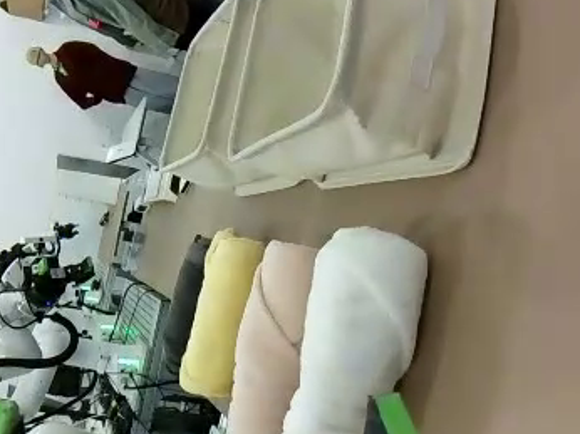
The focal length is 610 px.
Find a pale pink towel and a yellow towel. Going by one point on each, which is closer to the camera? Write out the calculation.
Pale pink towel: at (270, 330), depth ≈ 58.4 cm
Yellow towel: at (233, 257), depth ≈ 76.7 cm
Depths: 58.4 < 76.7
Answer: pale pink towel
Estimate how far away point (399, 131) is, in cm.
42.9
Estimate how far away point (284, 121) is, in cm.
66.8
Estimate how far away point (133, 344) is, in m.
2.375
